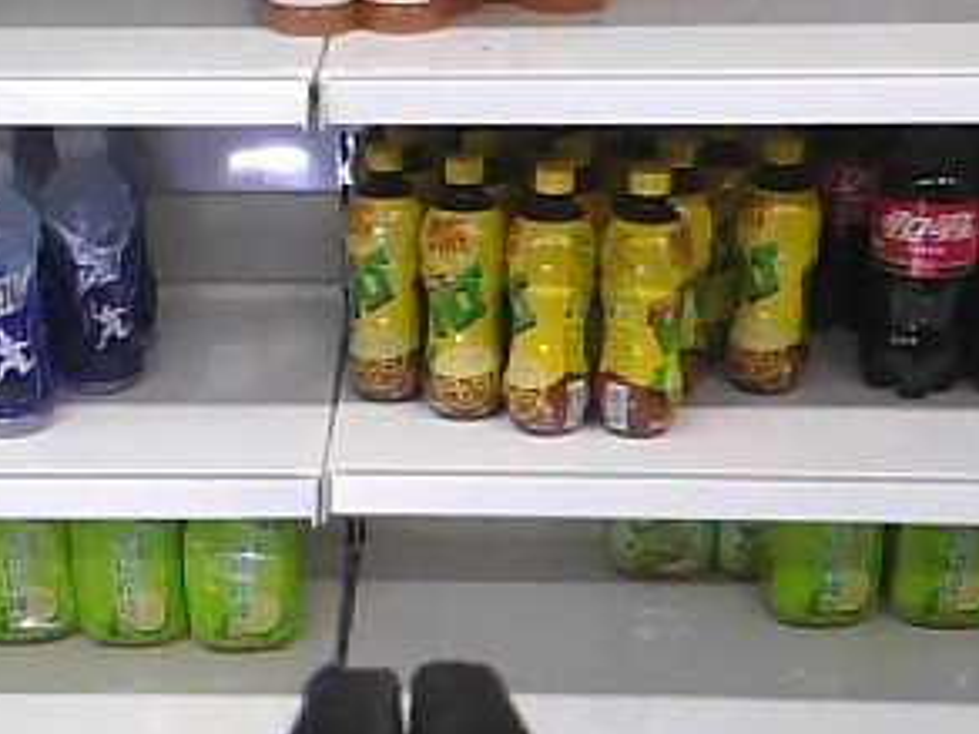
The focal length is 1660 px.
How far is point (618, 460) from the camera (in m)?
1.211
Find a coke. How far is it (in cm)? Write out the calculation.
Pixel: (927, 216)
Endpoints: (868, 255), (971, 268)
Span in pixels = √((971 - 868)² + (268 - 255)²) = 104 px
Physical span ≈ 7.6 cm
Distance = focal length × physical span / span in pixels = 1660 × 7.6 / 104 = 121.3 cm
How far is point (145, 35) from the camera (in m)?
1.183
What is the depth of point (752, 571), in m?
1.513
